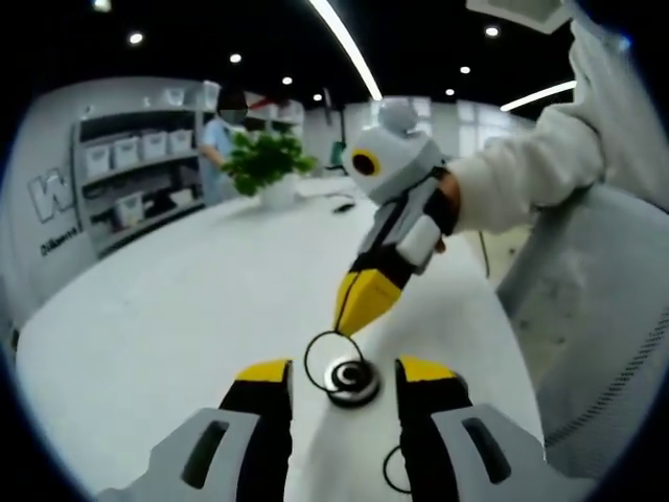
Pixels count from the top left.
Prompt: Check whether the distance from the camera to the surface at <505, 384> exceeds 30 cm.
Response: no

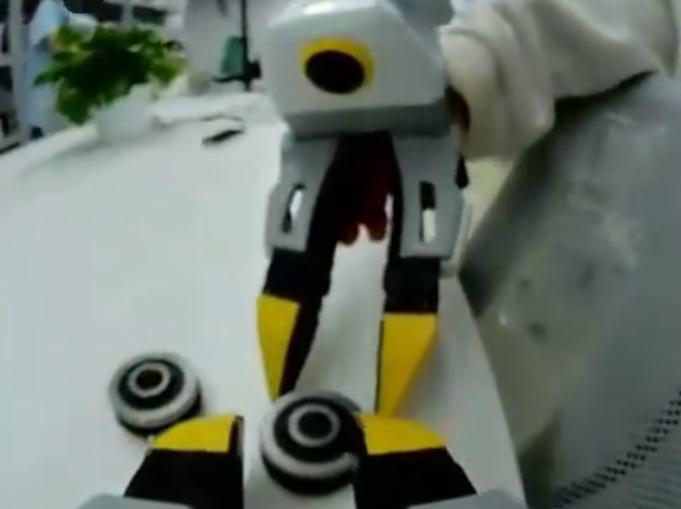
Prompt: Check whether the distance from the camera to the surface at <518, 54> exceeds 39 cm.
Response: no

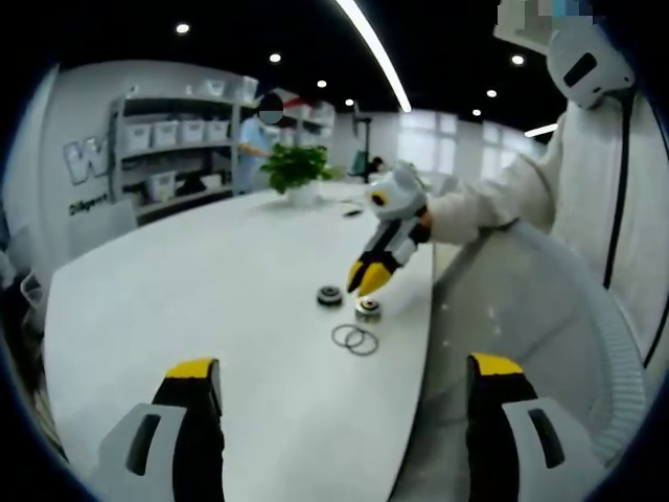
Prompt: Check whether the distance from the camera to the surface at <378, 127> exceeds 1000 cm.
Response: no

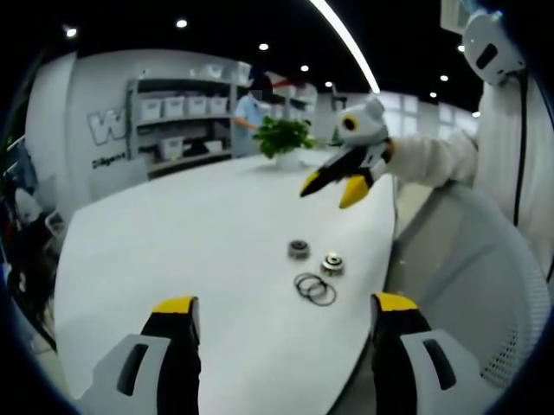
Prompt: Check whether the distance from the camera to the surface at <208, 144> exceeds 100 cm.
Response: yes

